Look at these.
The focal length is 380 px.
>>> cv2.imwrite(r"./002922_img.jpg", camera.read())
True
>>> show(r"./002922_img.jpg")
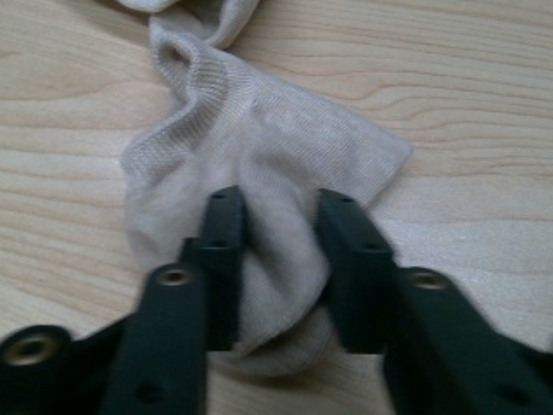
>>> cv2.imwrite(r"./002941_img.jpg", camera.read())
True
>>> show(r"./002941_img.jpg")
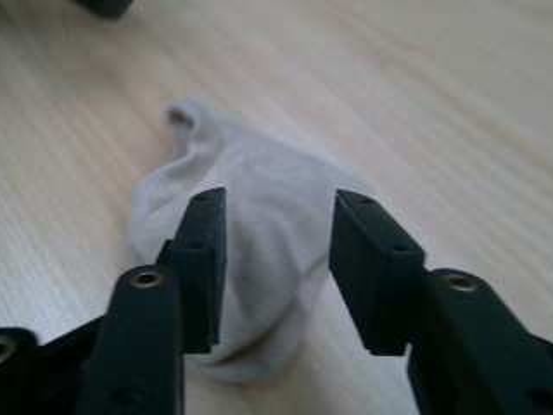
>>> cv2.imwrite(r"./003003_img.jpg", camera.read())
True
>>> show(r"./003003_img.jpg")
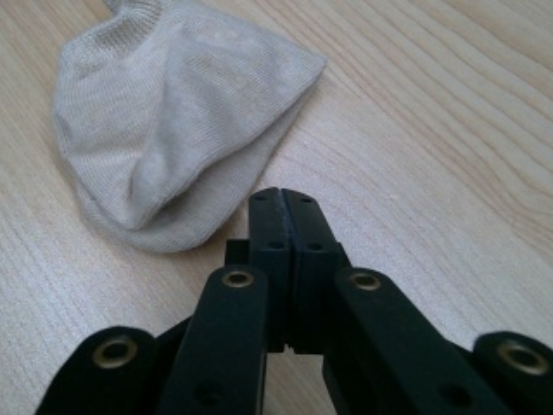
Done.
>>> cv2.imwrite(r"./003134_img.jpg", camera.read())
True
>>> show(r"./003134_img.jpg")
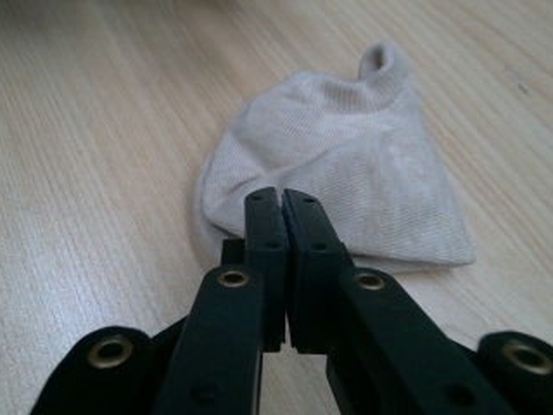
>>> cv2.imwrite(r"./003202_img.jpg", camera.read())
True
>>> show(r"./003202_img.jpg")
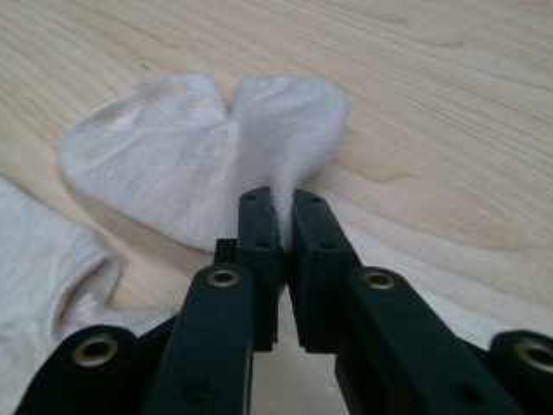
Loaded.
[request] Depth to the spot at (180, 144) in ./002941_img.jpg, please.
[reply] 0.158 m.
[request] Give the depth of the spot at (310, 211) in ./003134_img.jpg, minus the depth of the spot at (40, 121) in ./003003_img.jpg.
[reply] -0.035 m.
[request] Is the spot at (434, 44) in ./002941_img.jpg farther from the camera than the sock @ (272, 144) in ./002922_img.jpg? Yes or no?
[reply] Yes.
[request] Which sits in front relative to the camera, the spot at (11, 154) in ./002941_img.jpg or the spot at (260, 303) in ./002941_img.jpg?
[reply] The spot at (260, 303) in ./002941_img.jpg.
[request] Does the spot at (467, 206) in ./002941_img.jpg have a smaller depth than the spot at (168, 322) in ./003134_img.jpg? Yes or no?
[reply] No.
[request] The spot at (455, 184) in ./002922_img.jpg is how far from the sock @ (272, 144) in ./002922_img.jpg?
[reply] 0.063 m.
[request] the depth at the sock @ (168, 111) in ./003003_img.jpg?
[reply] 0.122 m.
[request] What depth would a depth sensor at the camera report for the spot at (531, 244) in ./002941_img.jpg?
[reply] 0.154 m.
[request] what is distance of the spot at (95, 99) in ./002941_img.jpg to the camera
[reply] 0.172 m.
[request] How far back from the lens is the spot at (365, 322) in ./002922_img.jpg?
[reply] 0.076 m.
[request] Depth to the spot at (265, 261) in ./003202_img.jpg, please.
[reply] 0.077 m.
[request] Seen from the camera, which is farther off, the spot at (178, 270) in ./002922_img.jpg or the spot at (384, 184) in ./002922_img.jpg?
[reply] The spot at (384, 184) in ./002922_img.jpg.
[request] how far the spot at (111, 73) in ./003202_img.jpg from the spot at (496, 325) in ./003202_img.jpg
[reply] 0.197 m.
